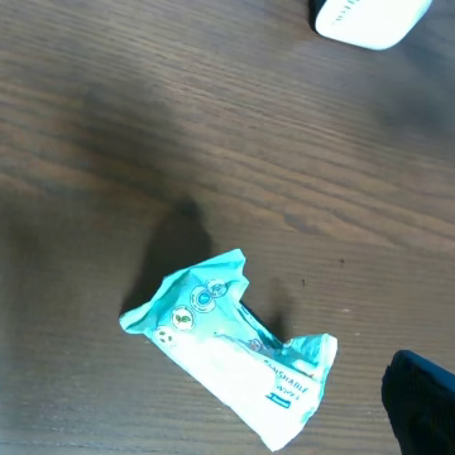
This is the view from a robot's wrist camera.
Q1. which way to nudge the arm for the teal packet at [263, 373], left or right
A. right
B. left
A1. A

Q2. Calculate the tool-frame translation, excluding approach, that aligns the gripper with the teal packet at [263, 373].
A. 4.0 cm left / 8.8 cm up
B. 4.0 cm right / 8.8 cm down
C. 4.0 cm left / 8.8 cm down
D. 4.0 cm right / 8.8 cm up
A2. B

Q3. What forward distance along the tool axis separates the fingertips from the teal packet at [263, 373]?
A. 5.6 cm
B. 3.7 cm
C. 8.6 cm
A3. C

